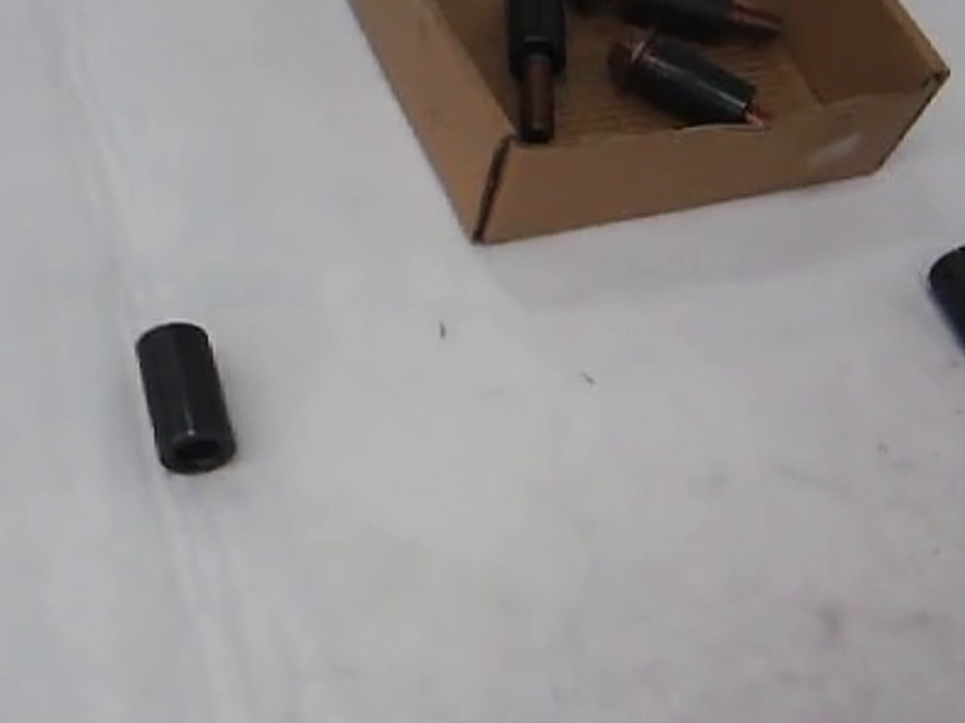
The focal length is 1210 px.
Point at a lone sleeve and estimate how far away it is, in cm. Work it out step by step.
Location: (182, 395)
Opposite edges: (170, 325), (201, 471)
Apparent span = sqrt((201 - 170)**2 + (471 - 325)**2) = 149 px
Real span ~ 3.6 cm
Distance = focal length * real span / apparent span = 1210 * 3.6 / 149 = 29.2 cm
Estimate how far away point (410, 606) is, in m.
0.28
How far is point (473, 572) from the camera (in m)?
0.29
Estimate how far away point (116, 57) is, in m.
0.36
